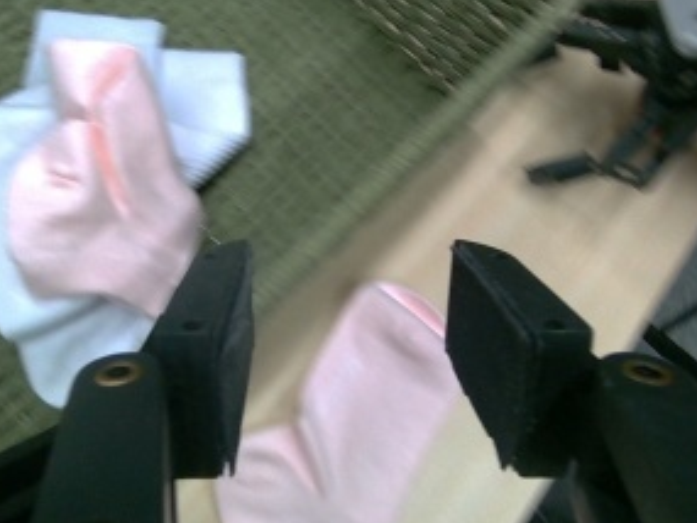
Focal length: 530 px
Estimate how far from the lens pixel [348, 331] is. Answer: 0.304m.
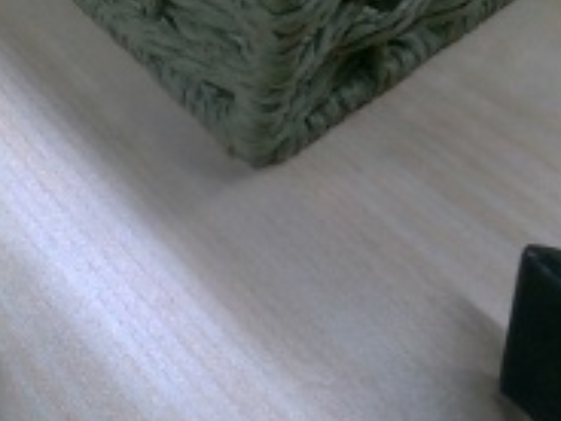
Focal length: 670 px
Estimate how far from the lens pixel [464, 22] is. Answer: 0.138m.
